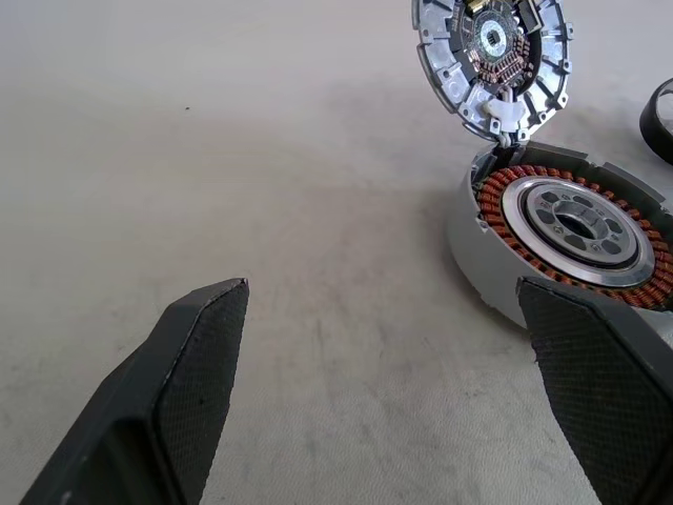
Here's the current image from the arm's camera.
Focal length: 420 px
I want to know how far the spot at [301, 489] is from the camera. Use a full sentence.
In camera coordinates, the spot at [301, 489] has a depth of 9.7 centimeters.

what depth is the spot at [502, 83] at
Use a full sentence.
The image puts the spot at [502, 83] at a depth of 15.4 centimeters.

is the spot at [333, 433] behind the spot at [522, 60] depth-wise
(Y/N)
N.

